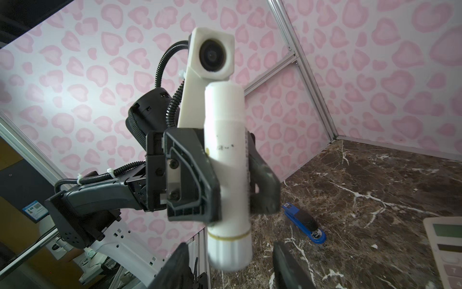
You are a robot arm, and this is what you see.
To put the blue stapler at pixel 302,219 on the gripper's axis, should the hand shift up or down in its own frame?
down

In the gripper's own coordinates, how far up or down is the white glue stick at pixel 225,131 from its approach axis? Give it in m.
0.056 m up

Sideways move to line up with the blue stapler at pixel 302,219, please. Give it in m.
0.200 m to the right

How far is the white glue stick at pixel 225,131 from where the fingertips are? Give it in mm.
58 mm

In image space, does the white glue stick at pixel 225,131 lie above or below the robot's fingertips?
above

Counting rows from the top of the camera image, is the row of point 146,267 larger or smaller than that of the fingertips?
larger

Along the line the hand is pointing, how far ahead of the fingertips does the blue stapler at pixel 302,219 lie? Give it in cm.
24.2 cm

